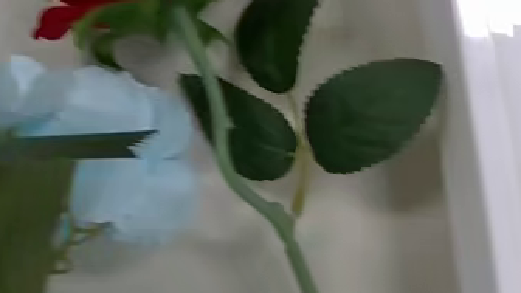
Prompt: Before I pick it up, is the dark leaf @ (358,118) wider than 0.014 m? Answer yes or no.
Response: yes

Prompt: Can you estimate how long the dark leaf @ (358,118) is, in meters? Roughly is fine.
Response: ~0.05 m

